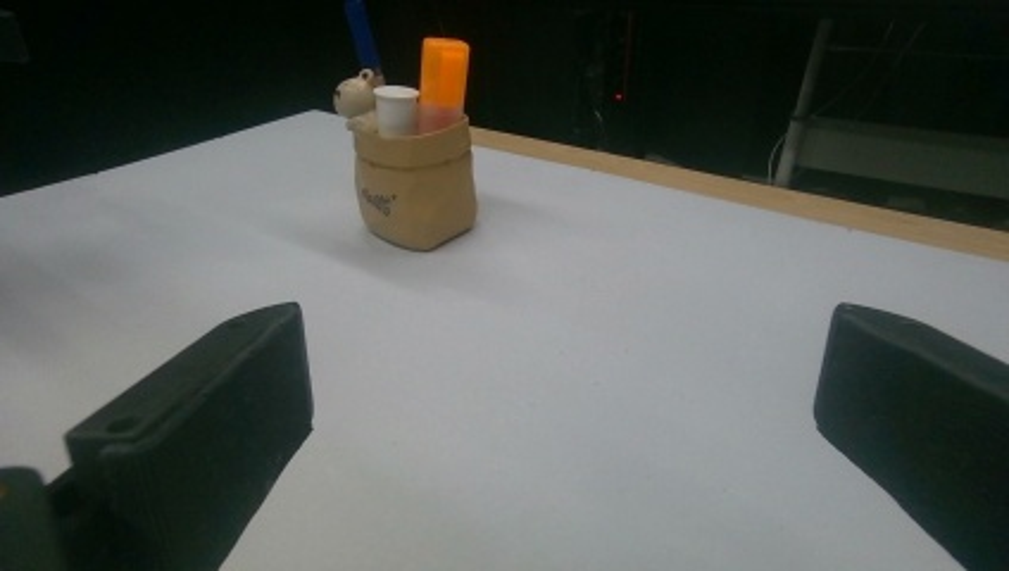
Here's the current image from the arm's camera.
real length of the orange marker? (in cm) 4.9 cm.
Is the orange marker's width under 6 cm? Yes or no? Yes.
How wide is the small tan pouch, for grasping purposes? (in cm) 7.5 cm.
